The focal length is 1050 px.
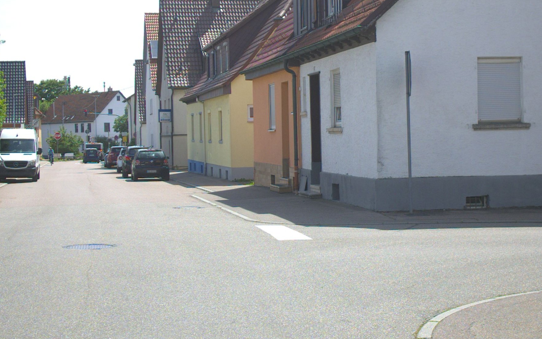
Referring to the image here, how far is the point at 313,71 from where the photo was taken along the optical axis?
27.9m

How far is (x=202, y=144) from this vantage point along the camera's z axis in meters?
54.2

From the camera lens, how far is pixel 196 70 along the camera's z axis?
64669mm

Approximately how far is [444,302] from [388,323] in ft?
4.60

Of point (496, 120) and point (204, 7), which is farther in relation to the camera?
point (204, 7)

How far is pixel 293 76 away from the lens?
30.3m

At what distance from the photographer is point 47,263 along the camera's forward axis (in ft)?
43.8

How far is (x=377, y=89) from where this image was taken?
21.8 metres

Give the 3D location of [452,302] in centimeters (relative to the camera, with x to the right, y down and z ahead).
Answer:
(181, 132, 1050)

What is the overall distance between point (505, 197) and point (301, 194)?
8.11 metres

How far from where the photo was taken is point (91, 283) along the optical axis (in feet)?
37.6

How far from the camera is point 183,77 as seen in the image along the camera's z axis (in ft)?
210

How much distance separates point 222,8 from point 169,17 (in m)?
3.75

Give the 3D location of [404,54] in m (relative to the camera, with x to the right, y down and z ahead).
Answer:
(2.72, -2.33, 21.36)

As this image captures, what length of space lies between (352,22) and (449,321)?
619 inches

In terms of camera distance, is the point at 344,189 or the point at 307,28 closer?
the point at 344,189

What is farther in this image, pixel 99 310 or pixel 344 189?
pixel 344 189

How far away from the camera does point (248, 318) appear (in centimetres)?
941

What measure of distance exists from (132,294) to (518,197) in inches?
507

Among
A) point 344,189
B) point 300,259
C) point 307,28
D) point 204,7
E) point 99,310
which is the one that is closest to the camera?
point 99,310

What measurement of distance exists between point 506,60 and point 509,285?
36.7 feet

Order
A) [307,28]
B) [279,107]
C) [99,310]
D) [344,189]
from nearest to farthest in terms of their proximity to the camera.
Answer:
[99,310] < [344,189] < [307,28] < [279,107]

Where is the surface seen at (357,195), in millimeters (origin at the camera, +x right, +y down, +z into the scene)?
(1943, 589, 23537)
